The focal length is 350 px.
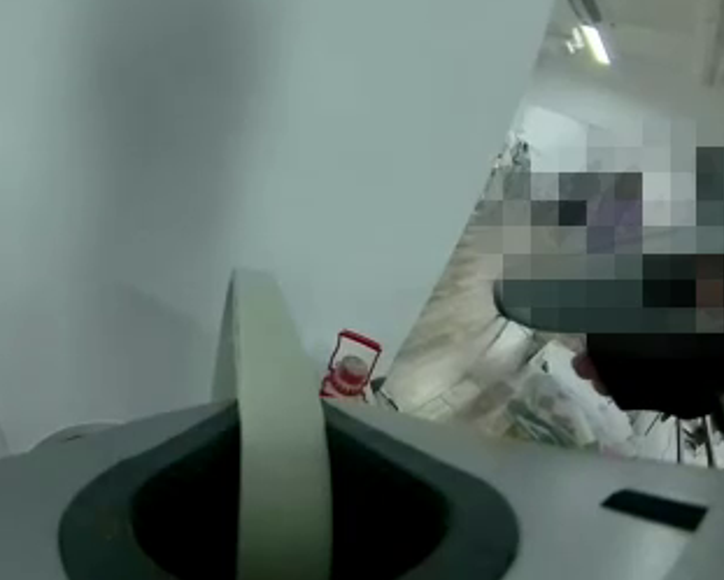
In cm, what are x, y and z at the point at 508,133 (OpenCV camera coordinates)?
(42.2, -41.7, 91.4)

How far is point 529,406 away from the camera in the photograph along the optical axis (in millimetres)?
1501

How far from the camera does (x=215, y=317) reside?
0.584 m

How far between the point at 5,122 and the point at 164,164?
19.0 cm

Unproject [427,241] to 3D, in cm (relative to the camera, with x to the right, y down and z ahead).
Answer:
(17.3, -12.6, 93.2)

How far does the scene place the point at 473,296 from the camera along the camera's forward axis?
2540mm

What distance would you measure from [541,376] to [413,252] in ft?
3.087

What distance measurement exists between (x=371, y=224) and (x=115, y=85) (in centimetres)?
53.6

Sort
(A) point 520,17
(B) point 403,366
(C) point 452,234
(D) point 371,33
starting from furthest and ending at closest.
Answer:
1. (B) point 403,366
2. (C) point 452,234
3. (A) point 520,17
4. (D) point 371,33

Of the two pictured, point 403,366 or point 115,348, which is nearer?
point 115,348

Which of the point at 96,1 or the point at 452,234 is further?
the point at 452,234

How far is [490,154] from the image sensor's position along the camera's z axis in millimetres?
901

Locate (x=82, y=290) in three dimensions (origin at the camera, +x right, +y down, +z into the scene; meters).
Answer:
(-0.373, 0.011, 0.381)

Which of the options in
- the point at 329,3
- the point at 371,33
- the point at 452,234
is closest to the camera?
the point at 329,3

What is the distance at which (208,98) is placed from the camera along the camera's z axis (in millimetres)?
353

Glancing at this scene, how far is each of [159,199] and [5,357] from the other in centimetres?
33.9

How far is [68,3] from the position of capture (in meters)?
0.189

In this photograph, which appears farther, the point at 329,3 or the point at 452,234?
the point at 452,234

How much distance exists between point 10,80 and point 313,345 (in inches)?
30.81

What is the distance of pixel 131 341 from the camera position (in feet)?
1.602

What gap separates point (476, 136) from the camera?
0.804 m

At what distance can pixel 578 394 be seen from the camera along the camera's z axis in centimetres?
138.6

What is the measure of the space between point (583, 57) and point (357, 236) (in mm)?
5593
